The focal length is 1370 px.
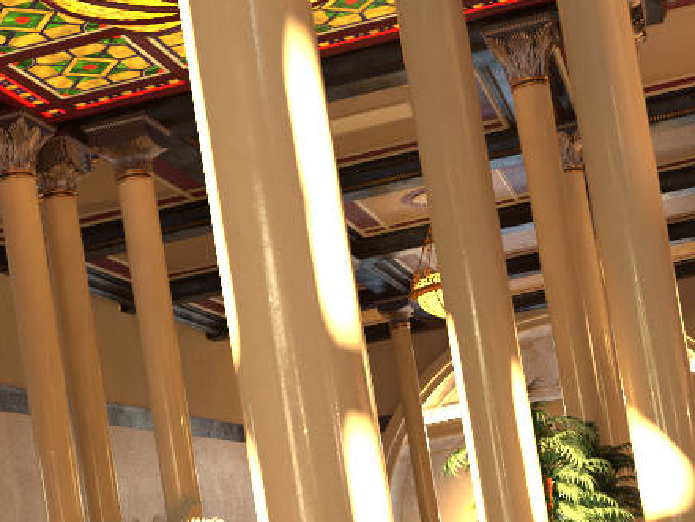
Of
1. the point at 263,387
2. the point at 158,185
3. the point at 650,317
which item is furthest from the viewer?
the point at 158,185

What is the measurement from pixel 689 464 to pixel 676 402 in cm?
31

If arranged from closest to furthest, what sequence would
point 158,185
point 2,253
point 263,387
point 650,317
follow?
point 263,387, point 650,317, point 158,185, point 2,253

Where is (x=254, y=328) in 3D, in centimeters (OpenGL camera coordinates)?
(-23, -18, -355)

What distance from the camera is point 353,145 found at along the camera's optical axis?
1679 centimetres

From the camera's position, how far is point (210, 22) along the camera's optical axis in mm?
3720

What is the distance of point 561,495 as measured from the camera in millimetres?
7540

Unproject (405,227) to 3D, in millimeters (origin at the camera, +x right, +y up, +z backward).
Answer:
(894, 468, -21085)

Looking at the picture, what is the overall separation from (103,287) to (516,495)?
1508 centimetres

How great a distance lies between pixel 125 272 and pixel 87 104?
7.24m

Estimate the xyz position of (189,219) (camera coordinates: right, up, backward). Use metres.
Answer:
(-2.01, 0.48, -18.07)

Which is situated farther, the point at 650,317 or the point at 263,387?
the point at 650,317

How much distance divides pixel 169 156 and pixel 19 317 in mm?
2960

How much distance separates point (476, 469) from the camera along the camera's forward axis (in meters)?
6.79

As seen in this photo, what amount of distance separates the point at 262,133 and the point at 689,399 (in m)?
3.66

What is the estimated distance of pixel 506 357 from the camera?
685 cm

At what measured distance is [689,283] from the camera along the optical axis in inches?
1110

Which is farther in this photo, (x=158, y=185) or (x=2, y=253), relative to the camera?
(x=2, y=253)

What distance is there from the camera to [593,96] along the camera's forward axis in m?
6.93

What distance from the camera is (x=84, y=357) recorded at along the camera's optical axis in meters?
13.6

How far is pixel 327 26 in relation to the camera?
13088mm

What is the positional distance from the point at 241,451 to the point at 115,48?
14669mm
